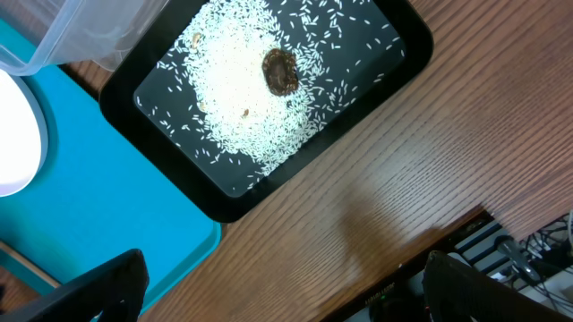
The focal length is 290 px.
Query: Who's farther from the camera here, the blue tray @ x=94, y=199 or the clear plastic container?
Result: The blue tray
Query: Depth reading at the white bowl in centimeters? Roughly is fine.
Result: 34 cm
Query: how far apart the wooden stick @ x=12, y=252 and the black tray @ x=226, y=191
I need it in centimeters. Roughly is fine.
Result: 34 cm
